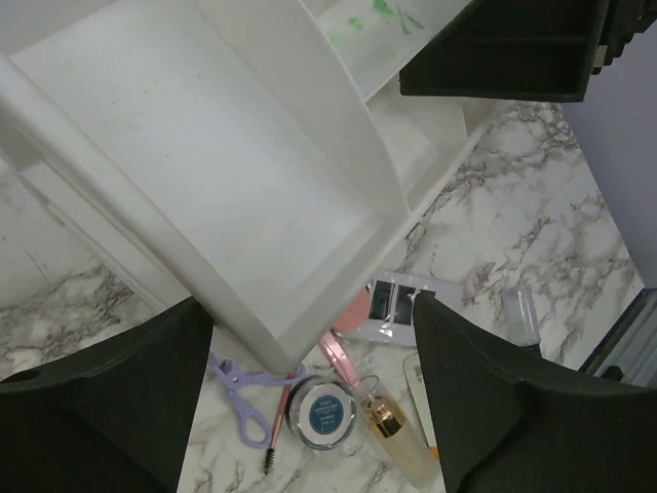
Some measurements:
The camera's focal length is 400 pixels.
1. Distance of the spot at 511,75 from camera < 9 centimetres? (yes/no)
No
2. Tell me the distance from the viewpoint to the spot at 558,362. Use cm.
56.3 centimetres
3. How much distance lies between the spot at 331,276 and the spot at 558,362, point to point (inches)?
20.3 inches
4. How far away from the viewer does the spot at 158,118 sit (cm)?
16.8 centimetres
